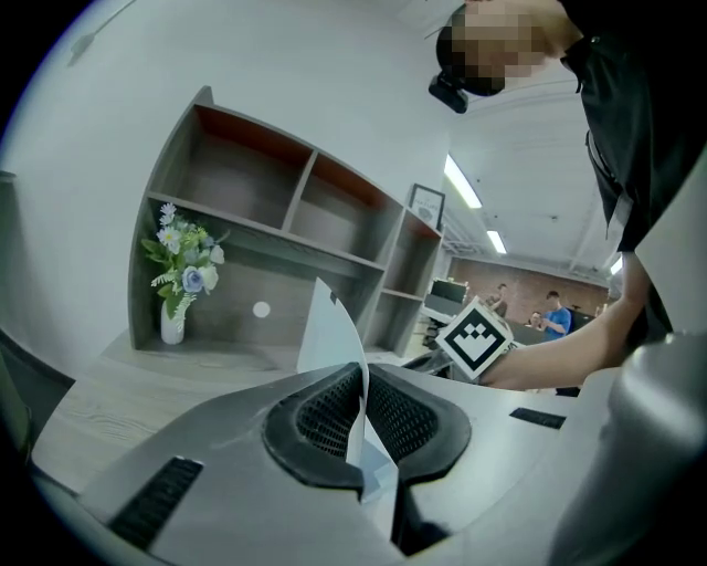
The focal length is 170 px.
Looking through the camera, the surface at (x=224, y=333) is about forty-one centimetres away.
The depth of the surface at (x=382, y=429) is eight centimetres.
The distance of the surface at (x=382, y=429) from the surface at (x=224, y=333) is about fifty-three centimetres.
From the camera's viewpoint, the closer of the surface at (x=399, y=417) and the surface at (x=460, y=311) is the surface at (x=399, y=417).
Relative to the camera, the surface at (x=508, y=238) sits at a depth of three hundred eleven centimetres.
